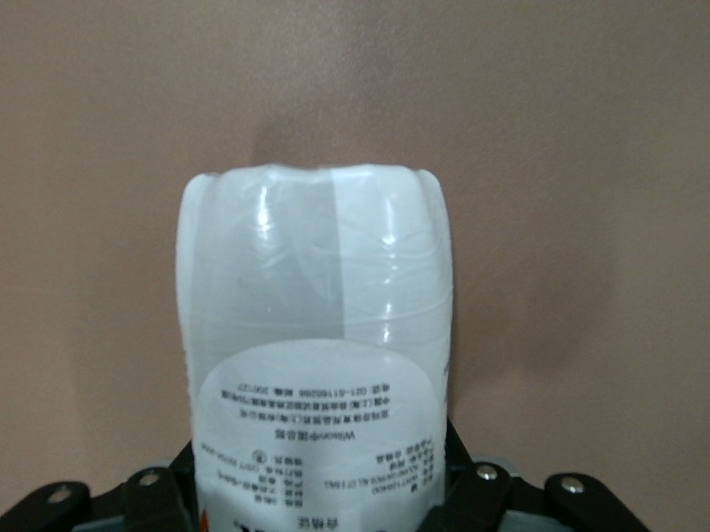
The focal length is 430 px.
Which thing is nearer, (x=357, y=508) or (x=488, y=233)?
(x=357, y=508)

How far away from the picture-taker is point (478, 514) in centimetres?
8.9

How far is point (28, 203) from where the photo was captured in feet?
0.554

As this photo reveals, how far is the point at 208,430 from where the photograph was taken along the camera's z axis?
0.106m

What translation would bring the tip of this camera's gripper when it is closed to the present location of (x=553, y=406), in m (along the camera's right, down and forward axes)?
(0.087, -0.006, 0.002)

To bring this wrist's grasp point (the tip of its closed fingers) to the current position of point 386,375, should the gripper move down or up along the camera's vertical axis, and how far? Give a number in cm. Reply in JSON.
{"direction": "up", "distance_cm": 3.3}

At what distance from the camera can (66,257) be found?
0.564 feet

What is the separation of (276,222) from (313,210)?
10 millimetres

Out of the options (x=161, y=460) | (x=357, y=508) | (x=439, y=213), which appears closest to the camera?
(x=357, y=508)

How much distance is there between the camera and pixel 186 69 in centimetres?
15.4

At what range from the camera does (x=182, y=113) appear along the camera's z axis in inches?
6.18

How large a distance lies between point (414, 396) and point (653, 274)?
107 mm

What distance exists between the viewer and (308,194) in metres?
0.117

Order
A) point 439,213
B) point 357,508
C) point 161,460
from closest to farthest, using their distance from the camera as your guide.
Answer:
point 357,508
point 439,213
point 161,460

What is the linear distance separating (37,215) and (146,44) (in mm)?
81

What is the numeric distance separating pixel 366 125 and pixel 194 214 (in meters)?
0.070

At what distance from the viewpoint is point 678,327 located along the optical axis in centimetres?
15.6

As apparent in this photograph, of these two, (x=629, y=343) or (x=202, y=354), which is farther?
(x=629, y=343)

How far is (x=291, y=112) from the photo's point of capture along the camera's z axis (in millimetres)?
154

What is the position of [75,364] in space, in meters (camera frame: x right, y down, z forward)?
(-0.120, 0.041, 0.181)

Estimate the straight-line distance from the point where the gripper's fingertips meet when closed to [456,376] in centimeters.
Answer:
5.3

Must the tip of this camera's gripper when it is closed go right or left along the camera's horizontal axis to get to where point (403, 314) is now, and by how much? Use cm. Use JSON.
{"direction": "right", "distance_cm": 2.3}

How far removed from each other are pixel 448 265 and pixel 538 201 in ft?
0.148

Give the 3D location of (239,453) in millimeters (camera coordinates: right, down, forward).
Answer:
(-28, 44, 102)

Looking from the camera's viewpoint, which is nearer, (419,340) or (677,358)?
(419,340)

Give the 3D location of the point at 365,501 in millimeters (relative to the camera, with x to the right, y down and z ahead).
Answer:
(2, 55, 100)

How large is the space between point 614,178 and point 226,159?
0.454 feet
